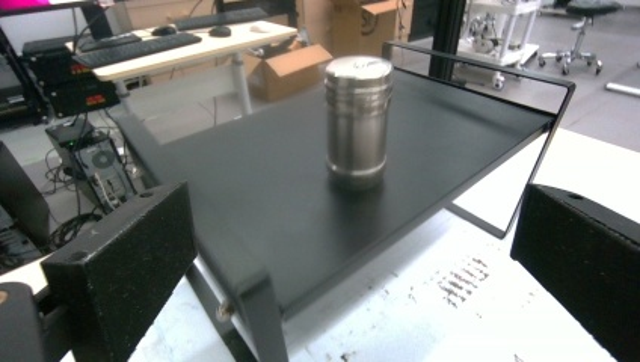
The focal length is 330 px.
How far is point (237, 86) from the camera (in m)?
1.745
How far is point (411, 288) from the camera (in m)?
0.332
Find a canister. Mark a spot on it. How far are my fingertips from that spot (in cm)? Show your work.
Where the fingertips would meet: at (348, 203), depth ~ 11.4 cm
Canister: at (358, 122), depth ~ 19.3 cm
Forward = object depth - fingertip depth = 19.3 - 11.4 = 7.9 cm
Right of the fingertips ~ 1.3 cm
Down from the fingertips ~ -4.2 cm
Distance = sqrt(forward**2 + right**2 + down**2) = sqrt(7.9**2 + 1.3**2 + (-4.2)**2) = 9.0 cm
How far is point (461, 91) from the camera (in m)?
0.356
